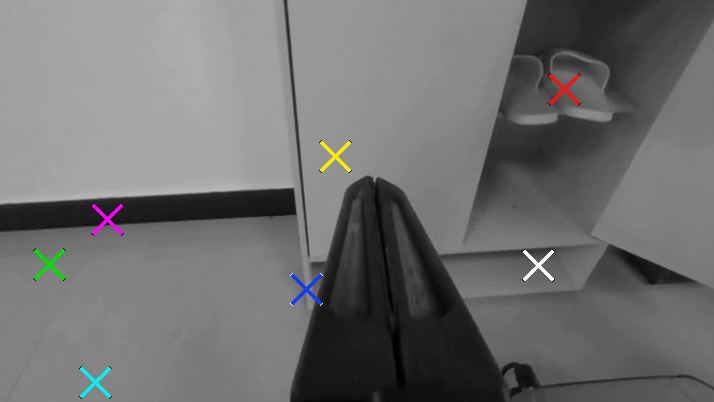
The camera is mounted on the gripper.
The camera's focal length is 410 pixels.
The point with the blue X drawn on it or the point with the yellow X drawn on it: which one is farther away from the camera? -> The point with the blue X drawn on it
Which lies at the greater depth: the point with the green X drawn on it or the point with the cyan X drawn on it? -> The point with the green X drawn on it
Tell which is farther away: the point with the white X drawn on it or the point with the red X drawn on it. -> The point with the white X drawn on it
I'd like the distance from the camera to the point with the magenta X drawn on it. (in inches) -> Roughly 38.6 inches
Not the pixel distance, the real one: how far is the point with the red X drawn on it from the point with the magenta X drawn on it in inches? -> Roughly 40.2 inches
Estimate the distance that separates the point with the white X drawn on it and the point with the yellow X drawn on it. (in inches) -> Roughly 21.9 inches
